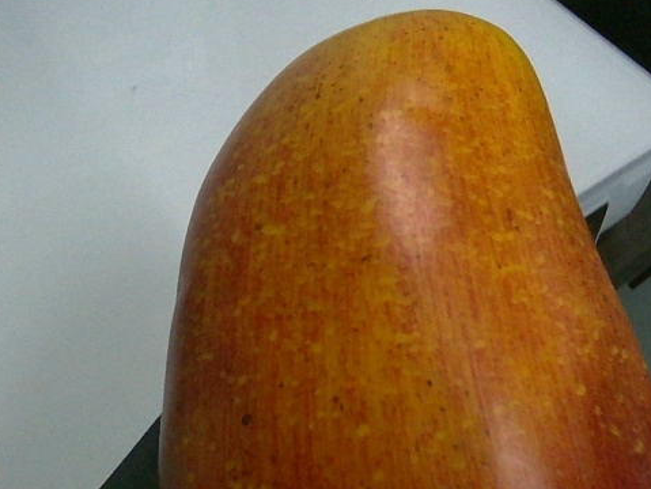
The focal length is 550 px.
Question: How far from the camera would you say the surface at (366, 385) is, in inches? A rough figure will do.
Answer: 2 inches.

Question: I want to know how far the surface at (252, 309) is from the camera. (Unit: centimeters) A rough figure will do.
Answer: 6 centimeters.

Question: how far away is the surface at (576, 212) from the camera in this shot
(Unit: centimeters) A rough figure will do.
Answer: 7 centimeters.

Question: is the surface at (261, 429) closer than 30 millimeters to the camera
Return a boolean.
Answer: False

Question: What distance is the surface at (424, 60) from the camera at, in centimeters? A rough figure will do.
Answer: 7 centimeters.

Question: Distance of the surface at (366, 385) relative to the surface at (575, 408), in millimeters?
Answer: 21 millimeters.

